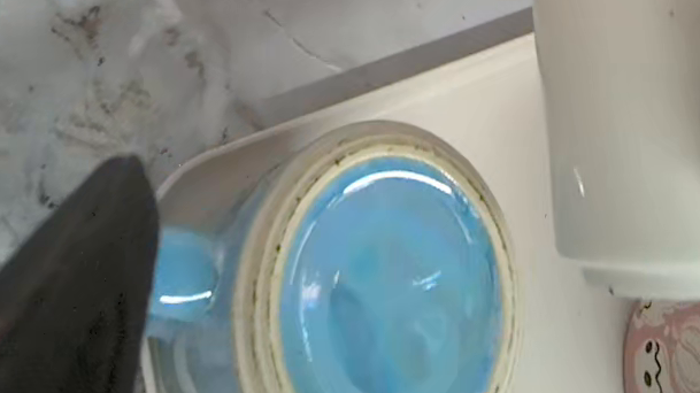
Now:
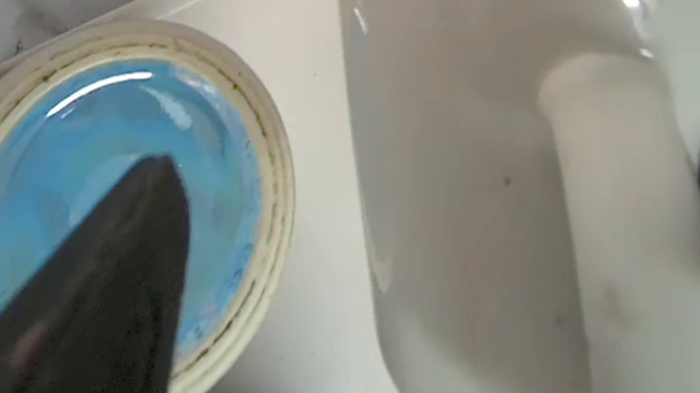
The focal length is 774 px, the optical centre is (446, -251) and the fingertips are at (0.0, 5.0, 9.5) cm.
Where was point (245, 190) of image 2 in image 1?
[489, 303]
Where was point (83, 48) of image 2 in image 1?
[366, 138]
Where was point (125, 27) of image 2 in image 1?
[384, 125]
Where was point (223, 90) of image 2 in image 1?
[472, 200]
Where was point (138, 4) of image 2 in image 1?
[336, 109]
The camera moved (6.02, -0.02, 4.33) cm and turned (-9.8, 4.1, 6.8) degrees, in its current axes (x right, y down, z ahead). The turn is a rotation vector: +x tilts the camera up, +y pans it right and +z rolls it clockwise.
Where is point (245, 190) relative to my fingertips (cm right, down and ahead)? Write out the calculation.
Match in image 1: (489, 303)
Lens distortion: small
Without the rotation = (489, 303) rotated by (9.8, -4.1, -6.8) degrees = (484, 117)
Disparity in x = 484 - 245 = 239 px
Pixels from centre = 484 - 446 = 38 px
Depth = (focal length * move right - pixels from centre * move ahead) / disparity = (774 * 6.02 - 38 * 4.33) / 239 = (4659.48 - 164.54) / 239 = 4494.94 / 239 = 18.8 cm
Right of the camera ~ -4.9 cm
Down from the camera ~ 10.0 cm
Offset = (right, down, depth) - fingertips = (-4.9, 10.0, 18.8) - (0.0, 5.0, 9.5) = (-4.9, 5.0, 9.3) cm
Would closing now pinch that exact spot? no
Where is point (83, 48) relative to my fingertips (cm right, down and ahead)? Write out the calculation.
Match in image 1: (366, 138)
Lens distortion: small
Without the rotation = (366, 138) rotated by (9.8, -4.1, -6.8) degrees = (353, -4)
Disparity in x = 353 - 83 = 270 px
Pixels from centre = 353 - 446 = -93 px
Depth = (focal length * move right - pixels from centre * move ahead) / disparity = (774 * 6.02 - (-93) * 4.33) / 270 = (4659.48 - (-402.69)) / 270 = 5062.17 / 270 = 18.7 cm
Right of the camera ~ -8.8 cm
Down from the camera ~ 6.7 cm
Offset = (right, down, depth) - fingertips = (-8.8, 6.7, 18.7) - (0.0, 5.0, 9.5) = (-8.8, 1.7, 9.2) cm
Would closing now pinch that exact spot? no
